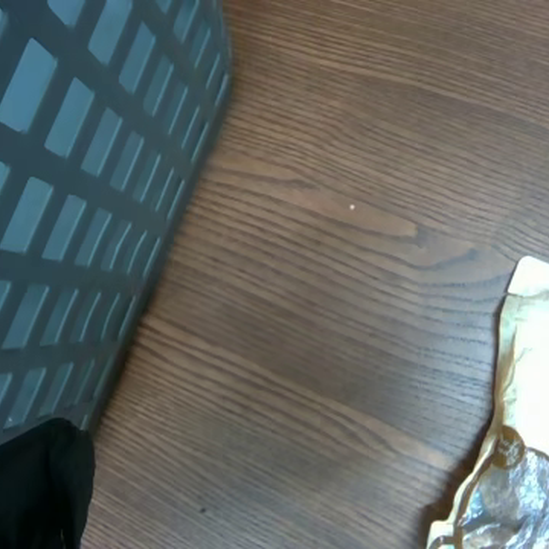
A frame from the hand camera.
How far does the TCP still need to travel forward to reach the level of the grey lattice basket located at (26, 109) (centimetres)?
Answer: 8.8 centimetres
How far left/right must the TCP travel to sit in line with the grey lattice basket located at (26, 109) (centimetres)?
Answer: 9.1 centimetres to the left
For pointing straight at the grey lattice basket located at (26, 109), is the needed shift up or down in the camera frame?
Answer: up
